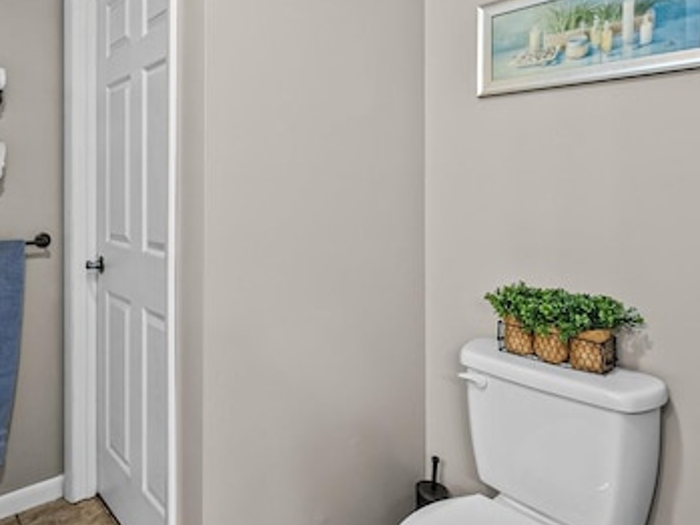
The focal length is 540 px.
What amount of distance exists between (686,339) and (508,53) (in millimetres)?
826

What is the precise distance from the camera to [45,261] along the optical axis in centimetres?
192

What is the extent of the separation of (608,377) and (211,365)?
0.91m

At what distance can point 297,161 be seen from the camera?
1.37 metres

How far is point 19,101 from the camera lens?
1765 mm

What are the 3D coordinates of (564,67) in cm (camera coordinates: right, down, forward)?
(54, -51, 141)

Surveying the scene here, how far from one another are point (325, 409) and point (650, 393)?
756 millimetres

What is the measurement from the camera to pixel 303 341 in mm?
1445

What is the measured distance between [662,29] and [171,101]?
1.15 metres

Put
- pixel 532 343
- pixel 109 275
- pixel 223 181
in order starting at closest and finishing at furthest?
pixel 223 181
pixel 532 343
pixel 109 275

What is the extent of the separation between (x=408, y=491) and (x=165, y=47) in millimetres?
1540

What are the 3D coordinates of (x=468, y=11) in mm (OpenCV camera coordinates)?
(344, -754, 1580)

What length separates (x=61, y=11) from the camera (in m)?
1.83

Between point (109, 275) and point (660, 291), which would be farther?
point (109, 275)

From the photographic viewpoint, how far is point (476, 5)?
5.13ft

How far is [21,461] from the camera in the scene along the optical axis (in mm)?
1964

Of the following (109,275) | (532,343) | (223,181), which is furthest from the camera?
(109,275)

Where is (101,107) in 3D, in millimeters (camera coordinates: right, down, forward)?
(-920, -573, 1834)

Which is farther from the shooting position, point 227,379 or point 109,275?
point 109,275

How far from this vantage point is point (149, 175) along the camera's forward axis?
1.57 m

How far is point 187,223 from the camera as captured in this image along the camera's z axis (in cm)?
126

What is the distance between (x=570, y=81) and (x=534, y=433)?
876mm

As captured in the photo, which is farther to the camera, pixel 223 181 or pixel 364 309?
pixel 364 309
